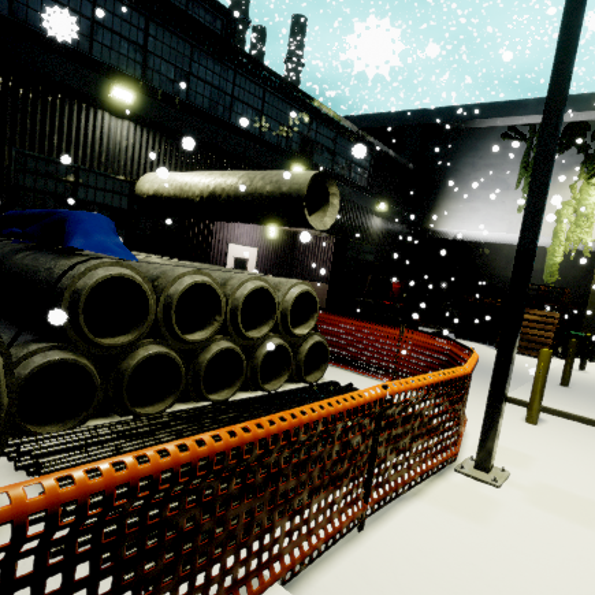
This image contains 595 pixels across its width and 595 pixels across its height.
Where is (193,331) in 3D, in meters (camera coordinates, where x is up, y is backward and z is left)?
(-0.49, -6.20, 1.42)

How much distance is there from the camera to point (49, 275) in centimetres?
504

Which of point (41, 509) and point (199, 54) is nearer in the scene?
point (41, 509)

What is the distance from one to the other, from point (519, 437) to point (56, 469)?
6.09 meters

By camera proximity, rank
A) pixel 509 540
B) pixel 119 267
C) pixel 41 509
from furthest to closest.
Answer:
pixel 119 267, pixel 509 540, pixel 41 509

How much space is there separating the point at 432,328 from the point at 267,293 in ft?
54.3

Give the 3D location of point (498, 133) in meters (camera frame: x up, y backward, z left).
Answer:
(7.77, -20.60, -9.61)

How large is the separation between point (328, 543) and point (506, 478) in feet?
8.72

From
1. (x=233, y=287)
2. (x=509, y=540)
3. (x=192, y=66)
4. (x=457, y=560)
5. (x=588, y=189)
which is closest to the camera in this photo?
(x=457, y=560)

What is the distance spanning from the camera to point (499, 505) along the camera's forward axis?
4164 mm

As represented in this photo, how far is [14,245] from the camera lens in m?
6.29

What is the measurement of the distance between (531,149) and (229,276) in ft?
60.8

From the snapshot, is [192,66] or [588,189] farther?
[588,189]

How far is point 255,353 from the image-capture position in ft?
22.7

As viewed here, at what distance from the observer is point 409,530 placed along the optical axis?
11.7 feet

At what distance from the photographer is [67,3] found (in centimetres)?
976

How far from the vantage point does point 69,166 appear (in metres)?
10.2

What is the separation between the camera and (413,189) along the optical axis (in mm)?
23089

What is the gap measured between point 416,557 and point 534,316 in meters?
15.9

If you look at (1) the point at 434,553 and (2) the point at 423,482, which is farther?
(2) the point at 423,482

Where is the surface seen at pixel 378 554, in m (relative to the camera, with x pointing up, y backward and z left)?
(-1.98, -3.21, -0.63)

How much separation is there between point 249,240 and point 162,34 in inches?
281

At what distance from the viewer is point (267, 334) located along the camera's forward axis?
23.6ft
